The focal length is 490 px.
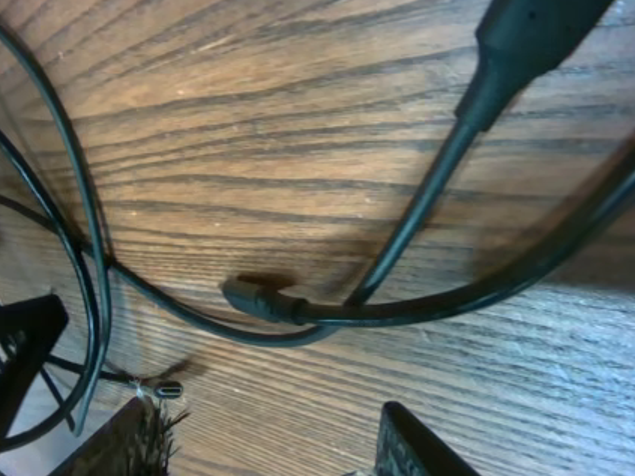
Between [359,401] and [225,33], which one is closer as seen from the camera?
[225,33]

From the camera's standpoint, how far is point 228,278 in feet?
0.51

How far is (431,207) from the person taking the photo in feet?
0.35

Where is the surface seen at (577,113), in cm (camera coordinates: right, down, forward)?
(4.3, -2.1, 8.5)

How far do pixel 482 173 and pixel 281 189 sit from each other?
51 millimetres

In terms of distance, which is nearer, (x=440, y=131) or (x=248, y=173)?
(x=440, y=131)

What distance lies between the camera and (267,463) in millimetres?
196

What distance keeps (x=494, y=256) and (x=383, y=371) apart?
0.164ft

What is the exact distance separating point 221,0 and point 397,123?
51mm

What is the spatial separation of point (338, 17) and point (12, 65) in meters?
0.14

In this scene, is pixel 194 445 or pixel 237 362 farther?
pixel 194 445

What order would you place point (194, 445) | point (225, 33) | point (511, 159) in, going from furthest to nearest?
point (194, 445), point (225, 33), point (511, 159)

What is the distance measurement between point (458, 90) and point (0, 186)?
0.22 meters

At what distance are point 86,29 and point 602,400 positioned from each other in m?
0.17

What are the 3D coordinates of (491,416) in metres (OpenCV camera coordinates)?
(0.043, 0.044, 0.123)

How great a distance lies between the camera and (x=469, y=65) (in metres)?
0.09

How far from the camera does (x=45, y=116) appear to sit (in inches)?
6.87

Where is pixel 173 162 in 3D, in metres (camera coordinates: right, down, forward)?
(-0.044, -0.023, 0.146)

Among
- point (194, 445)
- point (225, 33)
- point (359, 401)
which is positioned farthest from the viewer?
point (194, 445)

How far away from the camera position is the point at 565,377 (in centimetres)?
10.8

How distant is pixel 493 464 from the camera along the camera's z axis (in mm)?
130

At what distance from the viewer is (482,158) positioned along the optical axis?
9.7 centimetres

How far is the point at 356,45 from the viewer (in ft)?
0.33
